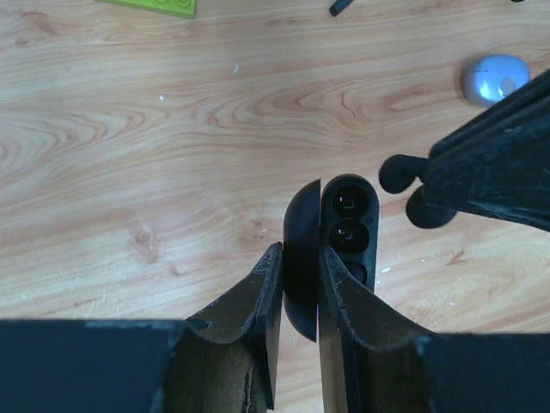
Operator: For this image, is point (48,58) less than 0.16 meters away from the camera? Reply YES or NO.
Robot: NO
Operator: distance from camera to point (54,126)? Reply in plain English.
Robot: 0.293 meters, roughly.
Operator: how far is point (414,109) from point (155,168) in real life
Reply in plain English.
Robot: approx 0.234 meters
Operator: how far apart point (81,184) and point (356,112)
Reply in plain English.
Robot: Just about 0.233 meters.
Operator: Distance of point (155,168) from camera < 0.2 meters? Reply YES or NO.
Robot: NO
